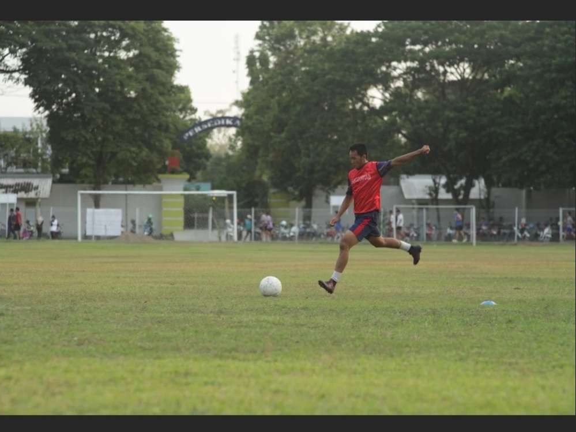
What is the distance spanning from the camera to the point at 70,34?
5916cm

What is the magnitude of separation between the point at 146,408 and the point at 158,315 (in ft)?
18.0

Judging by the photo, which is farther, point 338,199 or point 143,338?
point 338,199

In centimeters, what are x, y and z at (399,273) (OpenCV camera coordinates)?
(267, 136, 2289)

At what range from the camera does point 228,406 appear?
6364mm

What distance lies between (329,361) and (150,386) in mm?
1797

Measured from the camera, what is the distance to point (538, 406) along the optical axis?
651 cm

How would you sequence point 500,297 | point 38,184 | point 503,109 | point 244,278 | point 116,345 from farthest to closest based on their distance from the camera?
point 38,184 → point 503,109 → point 244,278 → point 500,297 → point 116,345

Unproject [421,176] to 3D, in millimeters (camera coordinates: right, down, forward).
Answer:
(10253, -3005, 73474)

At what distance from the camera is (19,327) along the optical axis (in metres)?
10.3

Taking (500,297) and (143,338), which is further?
(500,297)

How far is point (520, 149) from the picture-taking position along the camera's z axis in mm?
55127

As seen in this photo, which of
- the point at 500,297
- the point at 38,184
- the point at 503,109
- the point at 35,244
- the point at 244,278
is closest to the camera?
the point at 500,297

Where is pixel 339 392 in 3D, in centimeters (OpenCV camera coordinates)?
(37, 126, 682)

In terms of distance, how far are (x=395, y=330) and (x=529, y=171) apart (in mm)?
47478

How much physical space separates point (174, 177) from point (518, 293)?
5042cm

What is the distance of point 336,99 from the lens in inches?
2389

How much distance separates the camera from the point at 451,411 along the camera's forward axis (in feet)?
20.7

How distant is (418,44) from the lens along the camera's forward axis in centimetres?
5911

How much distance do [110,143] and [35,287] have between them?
159 feet

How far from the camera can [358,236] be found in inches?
585

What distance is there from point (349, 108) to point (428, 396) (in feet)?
183

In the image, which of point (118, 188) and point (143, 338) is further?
point (118, 188)
